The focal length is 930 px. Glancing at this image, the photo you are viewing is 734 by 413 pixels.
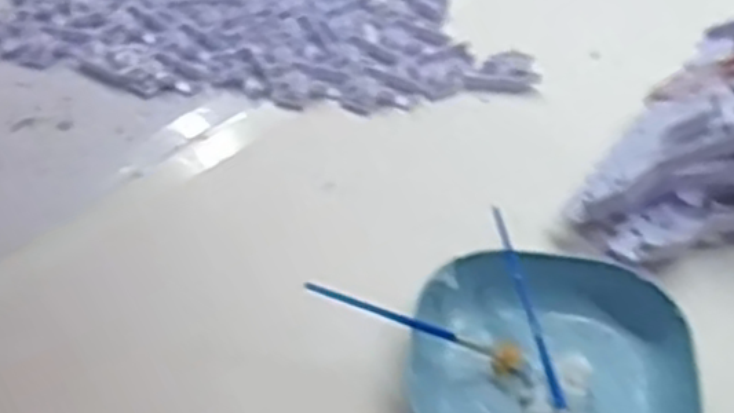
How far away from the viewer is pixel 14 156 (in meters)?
0.618

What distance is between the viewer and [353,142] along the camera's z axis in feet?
2.075

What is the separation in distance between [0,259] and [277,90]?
0.734ft

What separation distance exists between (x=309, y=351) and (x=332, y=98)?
0.668 ft

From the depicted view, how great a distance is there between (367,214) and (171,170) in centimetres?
13.3

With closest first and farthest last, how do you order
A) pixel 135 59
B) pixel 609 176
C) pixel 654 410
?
pixel 654 410 < pixel 609 176 < pixel 135 59

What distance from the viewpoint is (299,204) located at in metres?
0.595

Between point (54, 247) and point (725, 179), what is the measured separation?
15.78 inches

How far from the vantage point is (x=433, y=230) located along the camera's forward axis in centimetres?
58.7

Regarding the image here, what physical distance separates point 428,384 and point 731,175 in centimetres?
22.0

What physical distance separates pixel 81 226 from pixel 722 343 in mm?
377

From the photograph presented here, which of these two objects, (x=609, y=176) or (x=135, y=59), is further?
(x=135, y=59)

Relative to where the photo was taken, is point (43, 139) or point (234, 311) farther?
point (43, 139)

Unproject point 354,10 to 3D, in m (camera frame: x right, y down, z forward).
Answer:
(-0.011, -0.146, 0.719)

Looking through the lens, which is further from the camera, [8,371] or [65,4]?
[65,4]

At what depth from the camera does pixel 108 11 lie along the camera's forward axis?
2.347 feet

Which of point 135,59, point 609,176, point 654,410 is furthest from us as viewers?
point 135,59

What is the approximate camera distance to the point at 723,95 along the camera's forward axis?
1.929 feet

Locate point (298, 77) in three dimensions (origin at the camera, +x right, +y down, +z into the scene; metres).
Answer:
(-0.049, -0.090, 0.665)

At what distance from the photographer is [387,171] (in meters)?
0.617

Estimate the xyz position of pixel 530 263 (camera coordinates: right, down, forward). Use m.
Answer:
(0.089, 0.032, 0.524)

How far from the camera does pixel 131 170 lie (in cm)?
61.2

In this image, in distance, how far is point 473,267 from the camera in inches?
20.53
